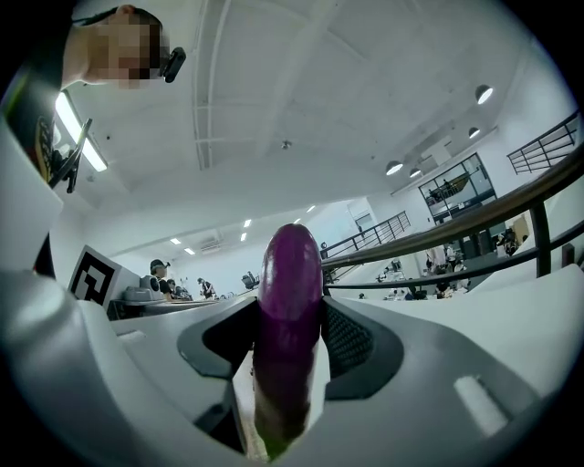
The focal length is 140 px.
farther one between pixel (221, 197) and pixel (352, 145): pixel (352, 145)
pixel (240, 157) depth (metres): 2.8
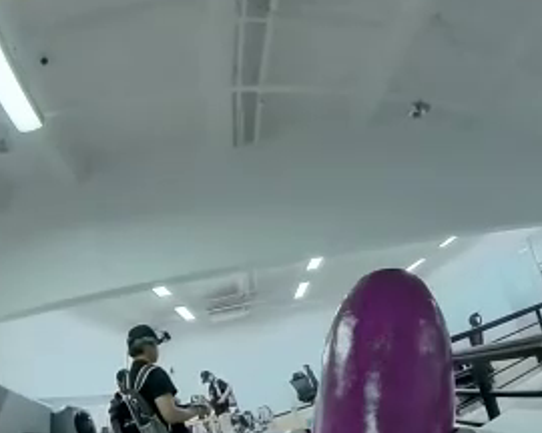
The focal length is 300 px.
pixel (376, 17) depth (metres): 2.4
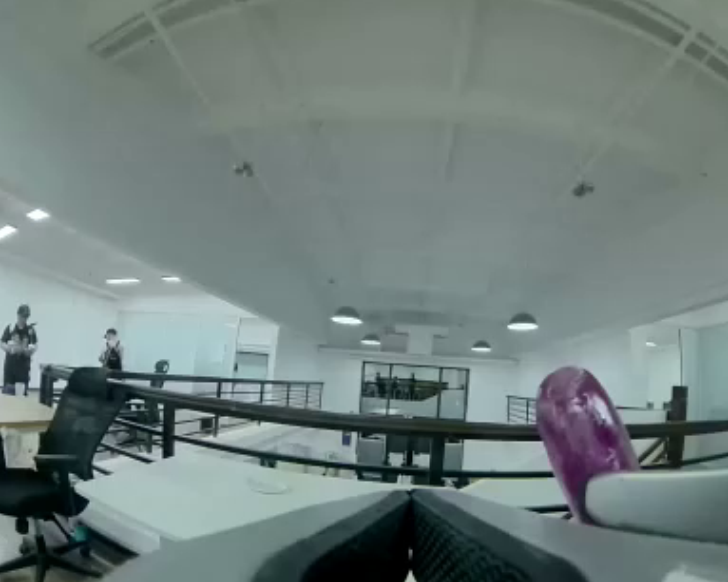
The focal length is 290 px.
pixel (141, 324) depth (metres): 6.3
